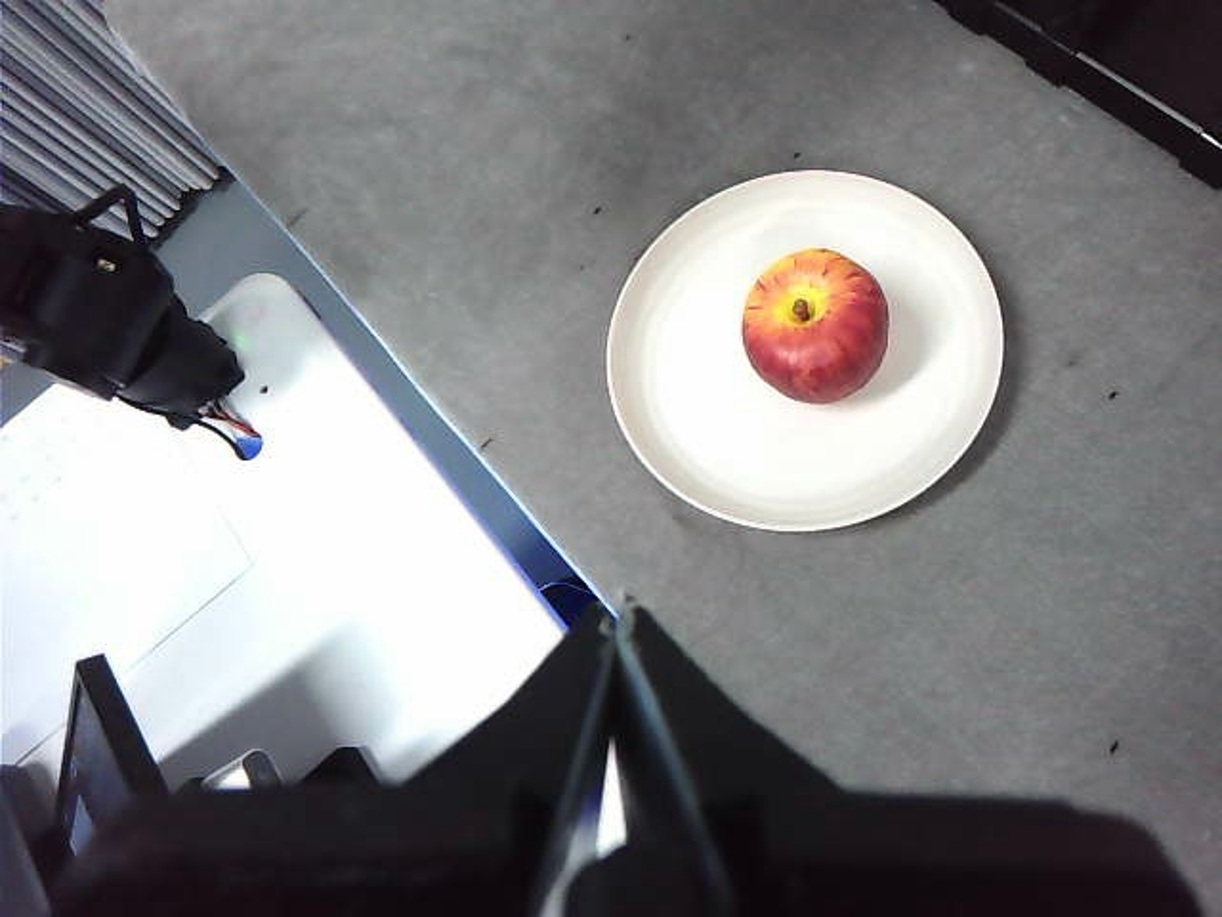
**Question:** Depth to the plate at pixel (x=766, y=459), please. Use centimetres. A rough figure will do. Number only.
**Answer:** 45

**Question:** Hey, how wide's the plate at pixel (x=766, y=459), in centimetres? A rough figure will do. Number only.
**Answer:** 20

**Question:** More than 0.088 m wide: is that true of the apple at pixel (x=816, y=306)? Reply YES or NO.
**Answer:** NO

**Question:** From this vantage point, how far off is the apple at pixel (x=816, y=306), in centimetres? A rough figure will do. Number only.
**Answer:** 41

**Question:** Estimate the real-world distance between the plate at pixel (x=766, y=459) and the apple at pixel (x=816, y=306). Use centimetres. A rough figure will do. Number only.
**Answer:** 9

